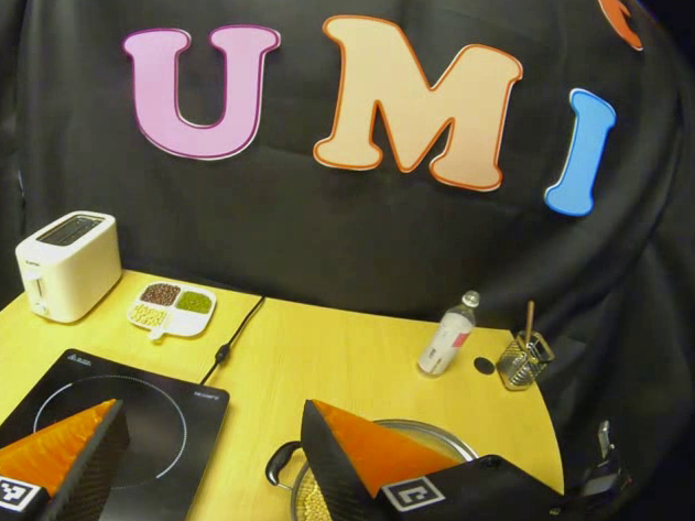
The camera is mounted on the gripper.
Does the yellow counter located at x=270, y=370 appear closer to the camera than the point at x=500, y=367 in this picture?
yes
how far between the black cooktop located at x=171, y=442 and the small bottle located at x=448, y=335
In millimetres, please. Roughly is fine.
480 mm
farther from camera: the black cooktop located at x=171, y=442 or the white toaster located at x=68, y=266?
the white toaster
At what distance from the camera does the small bottle located at x=448, y=335 appear (millimetres)? Roughly is fine.
607 mm
Tell me the distance between the camera and the point at x=132, y=425. In millimetres, please. Roughly is fine.
321 mm
Tell me how far into the scene the point at x=507, y=156 sits, measured from the camera. In millimetres, please. Roughly is fine.
617 mm
I'd like to know which is nearer the camera: the point at x=263, y=101 or the point at x=45, y=250.
the point at x=45, y=250
